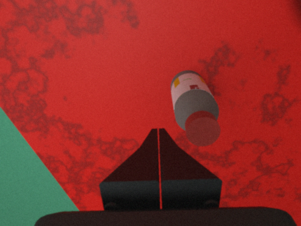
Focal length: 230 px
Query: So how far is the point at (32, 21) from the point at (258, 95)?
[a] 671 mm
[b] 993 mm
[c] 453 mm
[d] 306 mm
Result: d
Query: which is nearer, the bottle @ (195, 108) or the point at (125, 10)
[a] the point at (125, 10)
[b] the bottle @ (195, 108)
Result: b
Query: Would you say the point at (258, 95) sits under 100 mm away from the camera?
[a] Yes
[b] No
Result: b
